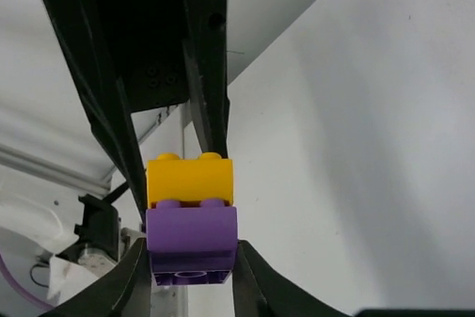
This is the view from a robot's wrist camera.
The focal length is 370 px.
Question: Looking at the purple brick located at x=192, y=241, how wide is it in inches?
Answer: I'd put it at 1.2 in.

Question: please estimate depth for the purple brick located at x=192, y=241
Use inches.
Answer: It's 5.1 in away.

